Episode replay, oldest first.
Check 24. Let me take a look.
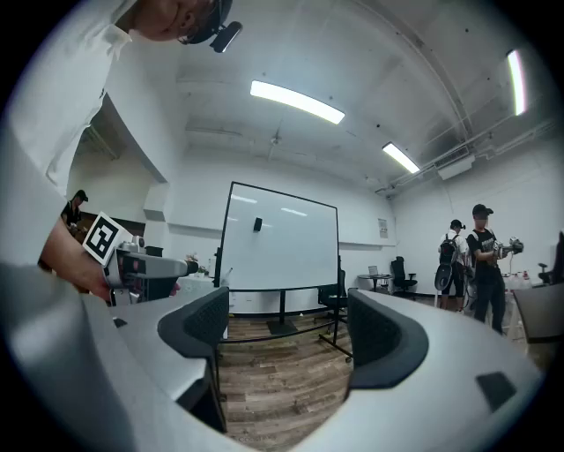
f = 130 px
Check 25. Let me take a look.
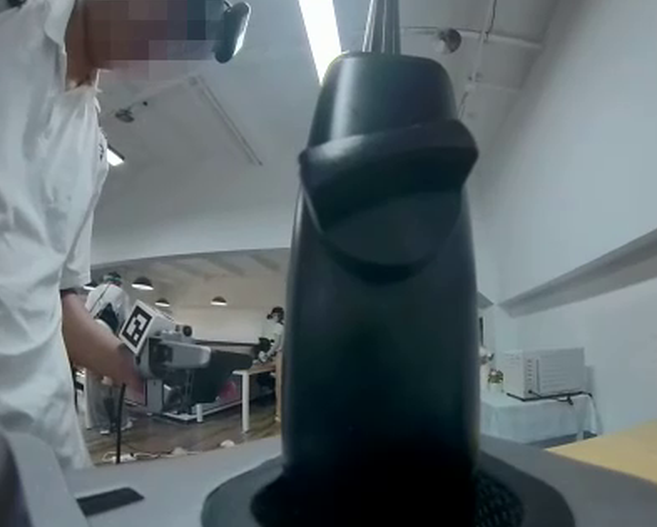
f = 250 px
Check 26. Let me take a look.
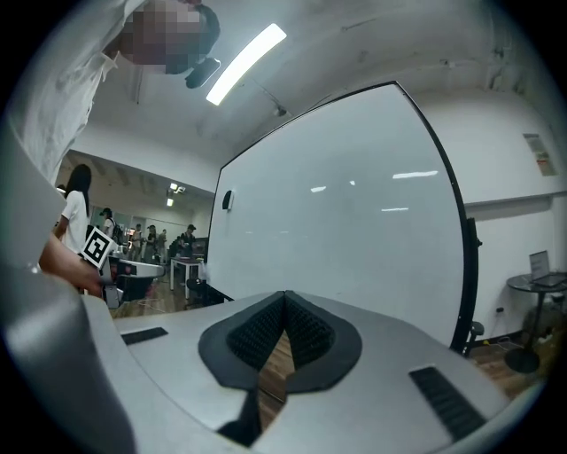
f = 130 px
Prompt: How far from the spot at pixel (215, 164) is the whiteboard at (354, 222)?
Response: 10.6 feet

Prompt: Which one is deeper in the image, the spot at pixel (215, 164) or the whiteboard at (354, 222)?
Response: the spot at pixel (215, 164)

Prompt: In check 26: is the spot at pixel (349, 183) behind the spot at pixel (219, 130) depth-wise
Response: no

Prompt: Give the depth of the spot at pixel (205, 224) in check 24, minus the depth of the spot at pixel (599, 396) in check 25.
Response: 4.6 feet

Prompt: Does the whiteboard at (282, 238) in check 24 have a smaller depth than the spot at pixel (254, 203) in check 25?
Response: yes

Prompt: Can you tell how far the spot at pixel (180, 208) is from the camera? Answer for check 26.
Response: 13.8 feet

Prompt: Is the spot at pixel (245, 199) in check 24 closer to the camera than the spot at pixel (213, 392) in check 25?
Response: no

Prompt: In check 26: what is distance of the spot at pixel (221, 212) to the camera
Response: 2.8 feet

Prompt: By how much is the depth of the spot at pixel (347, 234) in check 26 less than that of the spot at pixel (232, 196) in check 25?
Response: 11.0 feet

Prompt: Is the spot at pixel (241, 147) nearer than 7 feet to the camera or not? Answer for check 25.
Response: no

